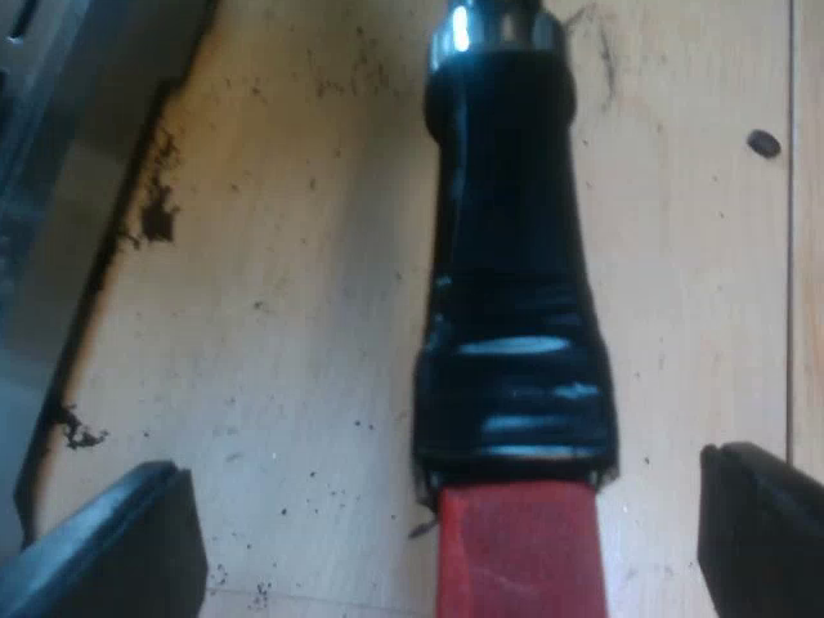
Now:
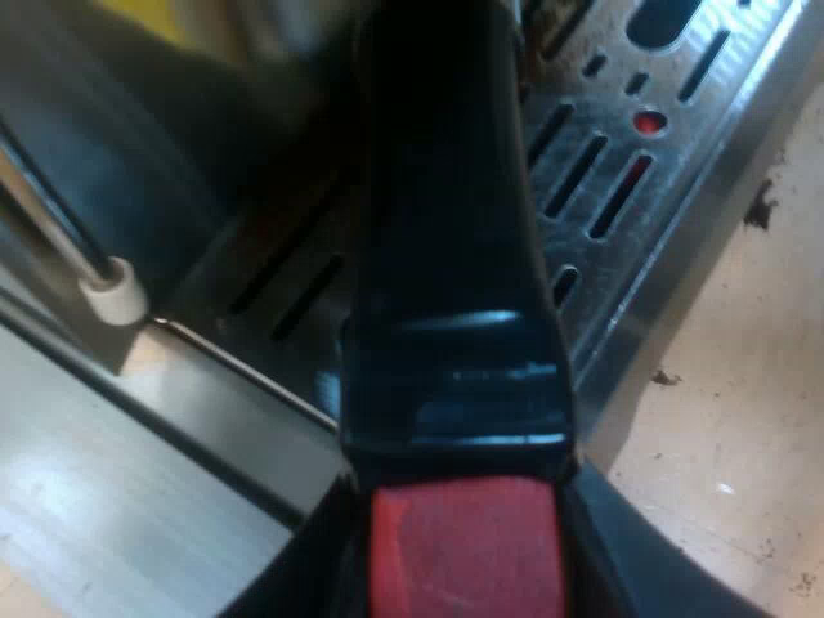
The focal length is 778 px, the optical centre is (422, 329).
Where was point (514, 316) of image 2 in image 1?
moved
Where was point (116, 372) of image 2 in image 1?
out of view
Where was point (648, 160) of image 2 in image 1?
out of view
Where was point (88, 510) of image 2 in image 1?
out of view
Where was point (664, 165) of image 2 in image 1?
out of view
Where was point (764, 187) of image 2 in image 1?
[161, 195]
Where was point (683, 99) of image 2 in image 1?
out of view
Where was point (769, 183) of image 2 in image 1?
[165, 189]
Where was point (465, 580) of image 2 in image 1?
moved
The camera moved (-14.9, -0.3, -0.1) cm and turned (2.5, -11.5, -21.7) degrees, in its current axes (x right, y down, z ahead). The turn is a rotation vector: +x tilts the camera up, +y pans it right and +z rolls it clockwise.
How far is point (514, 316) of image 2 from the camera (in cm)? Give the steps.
Same point in image 1: it moved, so can't triangulate
Depth ≈ 9.0 cm
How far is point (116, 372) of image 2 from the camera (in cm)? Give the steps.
Same point in image 1: out of view, so can't triangulate
Depth ≈ 23.1 cm
